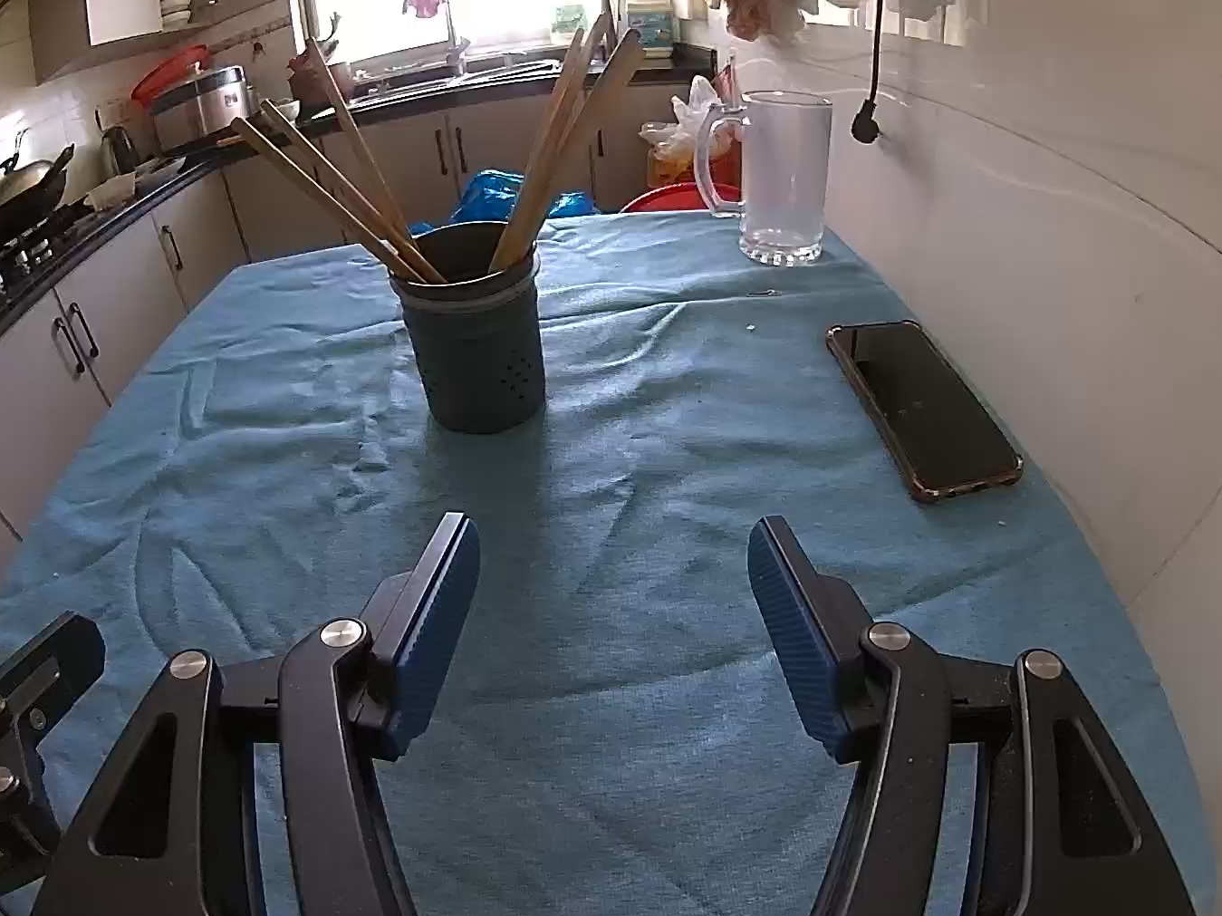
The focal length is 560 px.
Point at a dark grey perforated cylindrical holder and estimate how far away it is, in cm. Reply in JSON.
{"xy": [474, 328], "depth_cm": 27.6}
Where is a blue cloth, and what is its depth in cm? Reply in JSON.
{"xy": [614, 761], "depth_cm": 16.8}
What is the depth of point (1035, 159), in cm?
34.8
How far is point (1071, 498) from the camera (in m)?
0.35
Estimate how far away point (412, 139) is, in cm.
131.2
